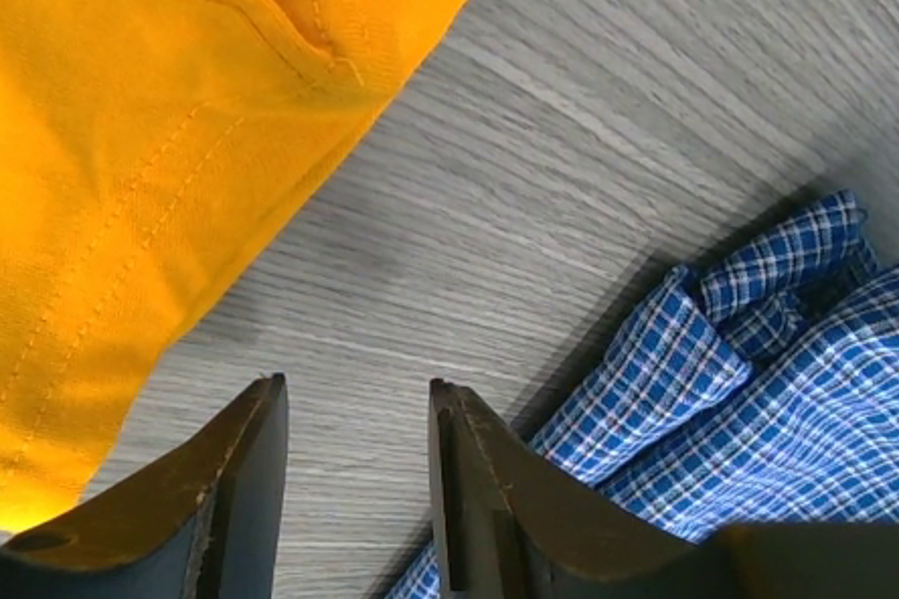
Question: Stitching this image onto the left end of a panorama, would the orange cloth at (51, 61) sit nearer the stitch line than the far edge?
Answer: no

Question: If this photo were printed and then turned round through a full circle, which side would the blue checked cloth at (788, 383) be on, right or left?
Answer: right

